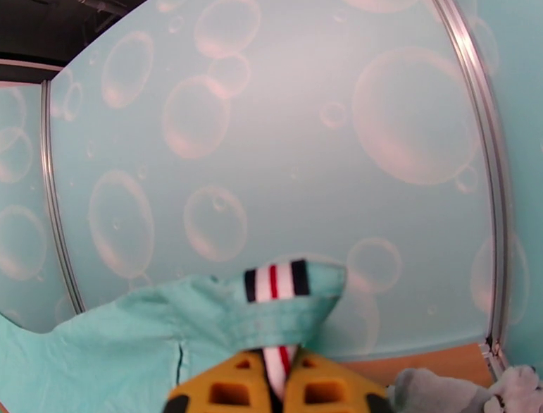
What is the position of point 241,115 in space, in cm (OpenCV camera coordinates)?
(-5.9, -17.6, 55.4)

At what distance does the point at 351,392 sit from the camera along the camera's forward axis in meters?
0.060

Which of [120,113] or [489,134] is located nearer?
[489,134]

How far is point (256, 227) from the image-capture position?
56.5 cm

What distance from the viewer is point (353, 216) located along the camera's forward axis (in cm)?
50.0

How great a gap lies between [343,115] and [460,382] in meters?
0.441

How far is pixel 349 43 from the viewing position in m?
0.466

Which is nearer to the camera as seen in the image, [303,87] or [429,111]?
[429,111]

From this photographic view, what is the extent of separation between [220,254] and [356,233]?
0.903 ft

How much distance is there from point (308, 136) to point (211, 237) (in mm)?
281

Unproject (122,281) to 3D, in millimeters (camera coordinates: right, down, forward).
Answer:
(-412, 204, 724)

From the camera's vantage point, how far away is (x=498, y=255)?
389 millimetres

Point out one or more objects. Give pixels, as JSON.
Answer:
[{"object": "striped waistband", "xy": [275, 280]}, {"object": "trousers", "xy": [129, 343]}]

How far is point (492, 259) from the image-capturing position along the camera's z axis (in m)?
0.412

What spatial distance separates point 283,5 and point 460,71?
1.206 feet

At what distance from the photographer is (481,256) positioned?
0.421m

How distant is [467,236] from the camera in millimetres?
429

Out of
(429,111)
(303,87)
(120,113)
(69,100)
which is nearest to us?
(429,111)
